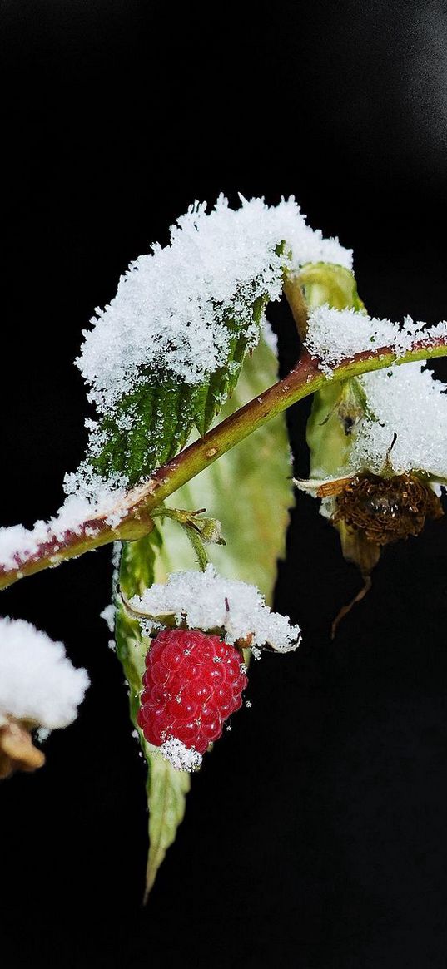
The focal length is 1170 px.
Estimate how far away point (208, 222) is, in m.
0.16
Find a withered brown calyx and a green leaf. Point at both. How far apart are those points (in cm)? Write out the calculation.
Withered brown calyx: pixel (378, 518), depth ≈ 17.9 cm
Green leaf: pixel (243, 556), depth ≈ 19.8 cm
Gap in the image plane ≈ 2.1 cm
Depth gap = 19.8 - 17.9 = 1.9 cm
Total distance = sqrt(gap in the image plane^2 + depth gap^2) = sqrt(2.1^2 + 1.9^2) = 2.8 cm
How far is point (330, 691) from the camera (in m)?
0.24
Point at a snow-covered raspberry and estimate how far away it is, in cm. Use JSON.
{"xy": [190, 688], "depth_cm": 15.1}
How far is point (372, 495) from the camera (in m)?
0.18
